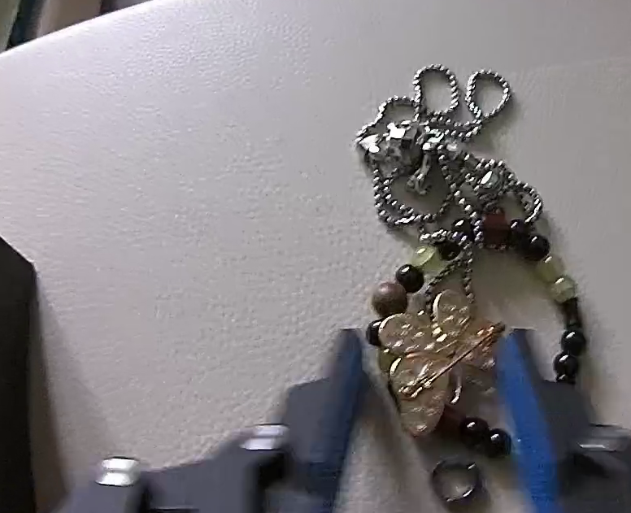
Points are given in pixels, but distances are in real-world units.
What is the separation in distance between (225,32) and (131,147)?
5.8 centimetres

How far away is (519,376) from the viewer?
0.319ft

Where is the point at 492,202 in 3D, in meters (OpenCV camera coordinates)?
(0.051, -0.016, 0.138)

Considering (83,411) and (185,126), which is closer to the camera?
(83,411)

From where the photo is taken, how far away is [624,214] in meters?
0.137

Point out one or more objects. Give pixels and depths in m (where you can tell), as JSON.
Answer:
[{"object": "gold brooch", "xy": [440, 360], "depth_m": 0.119}, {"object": "ring", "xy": [458, 478]}, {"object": "white table", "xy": [184, 177], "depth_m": 0.152}, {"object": "bead bracelet", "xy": [493, 267]}, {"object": "silver chain", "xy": [452, 161]}]

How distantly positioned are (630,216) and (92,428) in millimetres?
175

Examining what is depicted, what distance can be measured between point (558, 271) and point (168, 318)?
11.0 centimetres

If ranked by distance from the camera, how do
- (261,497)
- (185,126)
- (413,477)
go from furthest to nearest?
(185,126) → (413,477) → (261,497)

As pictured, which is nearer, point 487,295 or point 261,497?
point 261,497

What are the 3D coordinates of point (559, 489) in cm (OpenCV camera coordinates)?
(3.6, 3.8, 6.6)

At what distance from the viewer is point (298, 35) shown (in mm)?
173

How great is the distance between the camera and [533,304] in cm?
13.1

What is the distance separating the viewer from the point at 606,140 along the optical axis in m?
0.148

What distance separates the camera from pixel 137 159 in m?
0.156

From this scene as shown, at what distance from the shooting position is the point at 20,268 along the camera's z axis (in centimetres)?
13.4

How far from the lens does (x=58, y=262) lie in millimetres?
144

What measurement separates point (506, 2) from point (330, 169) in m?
0.109
